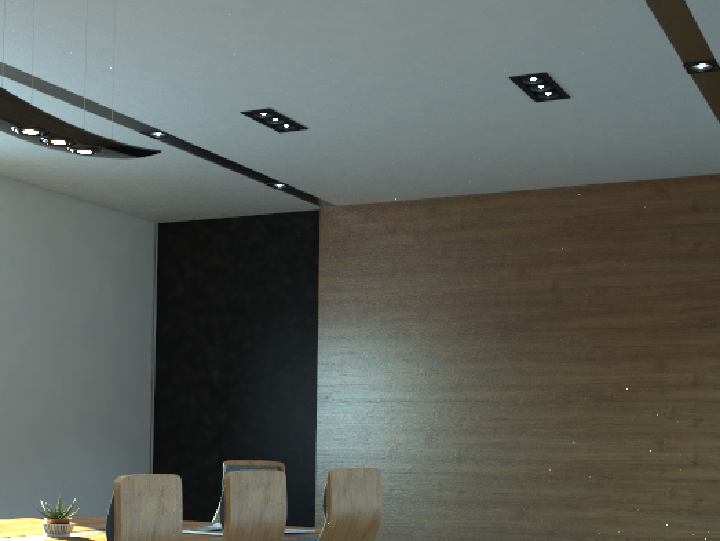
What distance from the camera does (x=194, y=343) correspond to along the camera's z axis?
1345 cm

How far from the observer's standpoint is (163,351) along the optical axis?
13.6m

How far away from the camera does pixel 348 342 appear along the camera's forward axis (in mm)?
12580

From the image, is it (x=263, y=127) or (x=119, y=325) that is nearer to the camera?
(x=263, y=127)

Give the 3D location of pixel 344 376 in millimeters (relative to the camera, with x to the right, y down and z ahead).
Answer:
(-156, 1093, 12546)

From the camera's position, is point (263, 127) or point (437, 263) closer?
point (263, 127)

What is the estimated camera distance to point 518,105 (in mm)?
9141

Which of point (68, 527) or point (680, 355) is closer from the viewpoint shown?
point (68, 527)

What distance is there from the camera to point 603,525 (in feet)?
37.0

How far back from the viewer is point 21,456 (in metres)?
11.5

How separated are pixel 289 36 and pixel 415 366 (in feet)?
17.3

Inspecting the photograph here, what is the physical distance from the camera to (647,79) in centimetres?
852

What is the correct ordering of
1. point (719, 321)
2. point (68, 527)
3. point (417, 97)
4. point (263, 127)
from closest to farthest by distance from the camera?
point (68, 527)
point (417, 97)
point (263, 127)
point (719, 321)

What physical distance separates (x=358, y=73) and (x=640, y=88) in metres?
1.98

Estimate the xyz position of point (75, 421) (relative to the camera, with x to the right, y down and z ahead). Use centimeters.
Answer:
(-292, 154, 1227)

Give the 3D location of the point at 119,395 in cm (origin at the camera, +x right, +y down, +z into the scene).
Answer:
(-261, 135, 1302)

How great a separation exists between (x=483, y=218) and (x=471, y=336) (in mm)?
1167

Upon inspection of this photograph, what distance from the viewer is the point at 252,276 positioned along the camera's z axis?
522 inches

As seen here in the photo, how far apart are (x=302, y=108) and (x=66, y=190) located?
3.87 m

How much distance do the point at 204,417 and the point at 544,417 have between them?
3.83 m

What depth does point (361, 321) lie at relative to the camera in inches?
494

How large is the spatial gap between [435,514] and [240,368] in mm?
2745

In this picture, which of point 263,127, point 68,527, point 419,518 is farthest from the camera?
point 419,518
